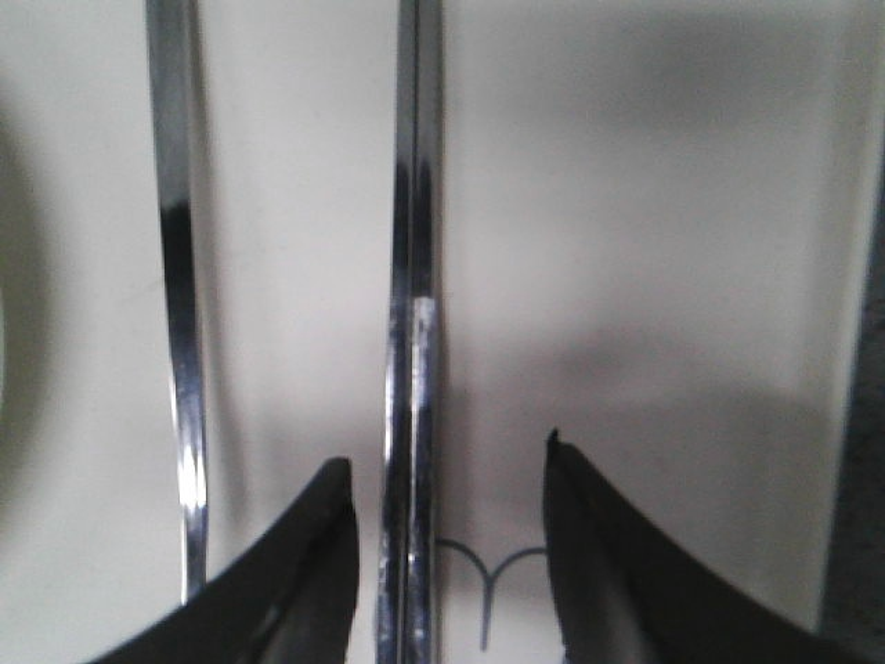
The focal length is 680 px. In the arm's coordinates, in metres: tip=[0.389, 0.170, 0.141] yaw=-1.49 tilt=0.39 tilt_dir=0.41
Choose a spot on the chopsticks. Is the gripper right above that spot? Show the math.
Chopsticks: at (412, 347)
Going straight down, the gripper lands at: (471, 467)
Error right in the picture ≈ -0.011 m
Error up in the picture ≈ 0.026 m
Picture right, in the arm's axes = (cos(yaw), sin(yaw)) = (cos(-1.49), sin(-1.49)) = (0.081, -0.997)
Picture up, in the arm's axes = (-sin(yaw), cos(yaw)) = (0.997, 0.081)
Move = error right × picture right + error up × picture up = -0.011 × (0.081, -0.997) + 0.026 × (0.997, 0.081) = (0.025, 0.013) m
Target = tip + move = (0.389, 0.170) + (0.025, 0.013) = (0.414, 0.183) m
Distance to move = √(0.025² + 0.013²) = 0.028 m
Lined up (within 0.02 m)? 0.028 ≥ 0.02, so no
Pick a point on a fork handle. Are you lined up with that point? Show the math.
Fork handle: at (177, 306)
Going straight down, the gripper lands at: (471, 467)
Error right in the picture ≈ -0.061 m
Error up in the picture ≈ 0.036 m
Picture right, in the arm's axes = (cos(yaw), sin(yaw)) = (cos(-1.49), sin(-1.49)) = (0.081, -0.997)
Picture up, in the arm's axes = (-sin(yaw), cos(yaw)) = (0.997, 0.081)
Move = error right × picture right + error up × picture up = -0.061 × (0.081, -0.997) + 0.036 × (0.997, 0.081) = (0.031, 0.064) m
Target = tip + move = (0.389, 0.170) + (0.031, 0.064) = (0.420, 0.234) m
Distance to move = √(0.031² + 0.064²) = 0.071 m
Lined up (within 0.02 m)? 0.071 ≥ 0.02, so no
